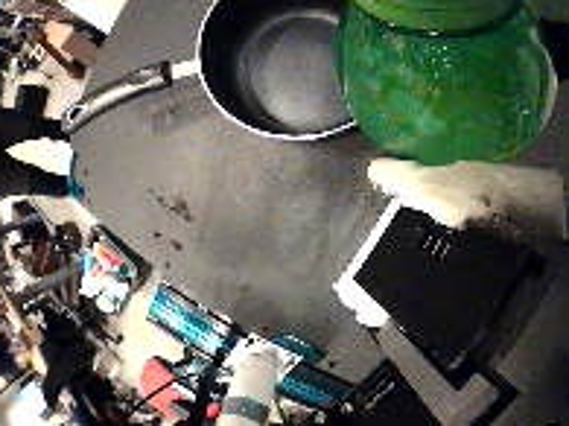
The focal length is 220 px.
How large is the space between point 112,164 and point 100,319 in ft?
8.871

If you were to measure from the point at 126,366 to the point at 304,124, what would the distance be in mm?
3354

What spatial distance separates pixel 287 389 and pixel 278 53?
72.0 centimetres

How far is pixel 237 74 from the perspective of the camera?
26.2 centimetres

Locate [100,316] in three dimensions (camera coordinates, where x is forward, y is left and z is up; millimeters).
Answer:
(1894, 2073, -1139)

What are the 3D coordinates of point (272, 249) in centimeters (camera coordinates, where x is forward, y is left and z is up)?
(31.5, 1.7, -5.2)

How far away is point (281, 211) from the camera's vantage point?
302 millimetres

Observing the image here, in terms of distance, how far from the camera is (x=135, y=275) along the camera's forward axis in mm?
1125

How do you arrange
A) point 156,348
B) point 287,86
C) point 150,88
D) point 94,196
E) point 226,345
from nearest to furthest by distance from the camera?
1. point 150,88
2. point 287,86
3. point 94,196
4. point 226,345
5. point 156,348

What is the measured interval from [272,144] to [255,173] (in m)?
0.045

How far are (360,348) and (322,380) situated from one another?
257mm

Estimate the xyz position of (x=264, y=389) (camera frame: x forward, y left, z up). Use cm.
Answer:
(38.1, 4.2, -36.4)

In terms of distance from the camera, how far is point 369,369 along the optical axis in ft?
1.083

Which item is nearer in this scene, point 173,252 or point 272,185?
point 272,185

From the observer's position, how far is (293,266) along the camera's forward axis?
0.315 m

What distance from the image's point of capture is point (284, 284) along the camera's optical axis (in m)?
0.323

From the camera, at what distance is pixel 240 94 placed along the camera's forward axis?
0.257 metres

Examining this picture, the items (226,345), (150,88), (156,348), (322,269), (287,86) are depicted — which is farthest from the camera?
(156,348)

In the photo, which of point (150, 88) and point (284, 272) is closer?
point (150, 88)

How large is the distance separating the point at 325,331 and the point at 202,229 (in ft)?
0.828

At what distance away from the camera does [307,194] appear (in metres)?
0.291

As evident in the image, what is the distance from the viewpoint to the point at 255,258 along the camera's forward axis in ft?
1.059

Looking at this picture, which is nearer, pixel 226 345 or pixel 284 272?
pixel 284 272
